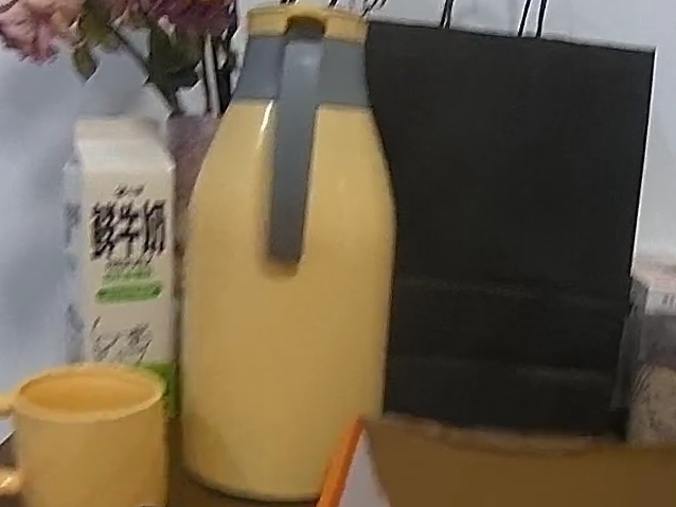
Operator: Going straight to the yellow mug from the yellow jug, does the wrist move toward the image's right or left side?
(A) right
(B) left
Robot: B
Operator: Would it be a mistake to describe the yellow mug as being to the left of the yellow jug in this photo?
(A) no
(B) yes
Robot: A
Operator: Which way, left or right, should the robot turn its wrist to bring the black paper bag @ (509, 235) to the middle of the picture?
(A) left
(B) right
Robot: B
